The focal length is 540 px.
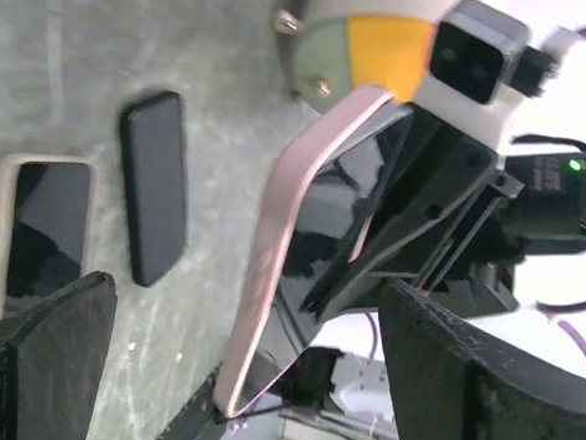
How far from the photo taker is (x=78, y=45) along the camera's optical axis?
32.0 centimetres

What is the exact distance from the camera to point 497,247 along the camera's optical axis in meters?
0.378

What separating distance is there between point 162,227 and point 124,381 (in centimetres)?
13.6

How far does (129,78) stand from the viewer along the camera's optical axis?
0.378 m

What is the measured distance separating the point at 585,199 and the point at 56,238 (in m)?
0.318

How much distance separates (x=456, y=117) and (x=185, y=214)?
26.6 centimetres

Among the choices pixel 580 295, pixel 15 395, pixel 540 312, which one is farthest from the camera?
pixel 580 295

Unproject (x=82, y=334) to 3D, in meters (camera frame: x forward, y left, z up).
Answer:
(0.120, 0.048, -0.026)

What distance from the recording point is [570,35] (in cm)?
28.1

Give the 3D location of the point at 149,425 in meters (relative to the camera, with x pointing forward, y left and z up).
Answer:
(0.518, 0.140, -0.200)

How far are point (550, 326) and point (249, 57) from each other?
0.393 meters

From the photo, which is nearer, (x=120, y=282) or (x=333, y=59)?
(x=120, y=282)

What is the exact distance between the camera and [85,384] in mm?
124

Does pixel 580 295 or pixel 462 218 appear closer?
pixel 462 218

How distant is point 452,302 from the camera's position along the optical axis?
0.402 m

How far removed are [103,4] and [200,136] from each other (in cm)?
18.2

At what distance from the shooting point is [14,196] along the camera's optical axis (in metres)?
0.279

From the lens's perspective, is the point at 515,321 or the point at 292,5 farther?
the point at 292,5

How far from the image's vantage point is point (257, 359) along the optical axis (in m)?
0.211

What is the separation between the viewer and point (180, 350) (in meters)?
0.558

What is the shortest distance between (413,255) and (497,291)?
0.491 feet

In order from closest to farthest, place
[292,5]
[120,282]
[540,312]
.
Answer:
1. [120,282]
2. [540,312]
3. [292,5]

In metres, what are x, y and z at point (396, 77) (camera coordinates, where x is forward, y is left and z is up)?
(0.621, -0.116, 0.162)
